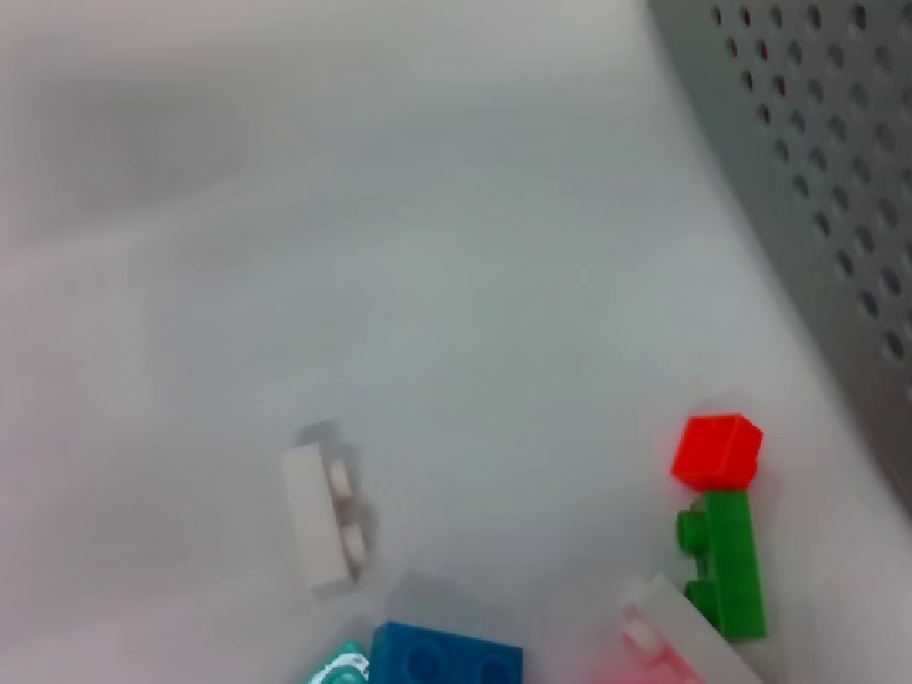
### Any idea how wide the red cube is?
~0.018 metres.

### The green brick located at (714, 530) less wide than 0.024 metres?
Yes.

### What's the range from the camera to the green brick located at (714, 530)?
~0.192 metres.

